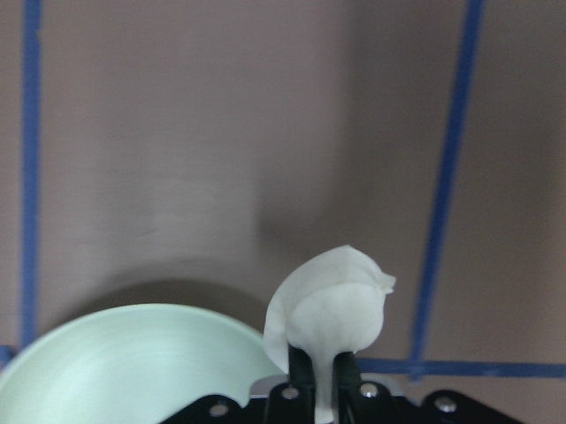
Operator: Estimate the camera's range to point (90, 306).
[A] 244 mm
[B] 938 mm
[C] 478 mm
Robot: [A]
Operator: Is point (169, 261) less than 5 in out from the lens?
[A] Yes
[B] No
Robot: [B]
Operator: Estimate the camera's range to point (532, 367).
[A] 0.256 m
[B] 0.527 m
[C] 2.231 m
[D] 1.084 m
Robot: [A]
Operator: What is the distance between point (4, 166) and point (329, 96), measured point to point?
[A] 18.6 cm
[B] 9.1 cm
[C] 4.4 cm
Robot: [A]
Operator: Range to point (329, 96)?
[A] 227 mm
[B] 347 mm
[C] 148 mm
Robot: [A]
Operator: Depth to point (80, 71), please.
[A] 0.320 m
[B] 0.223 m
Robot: [B]
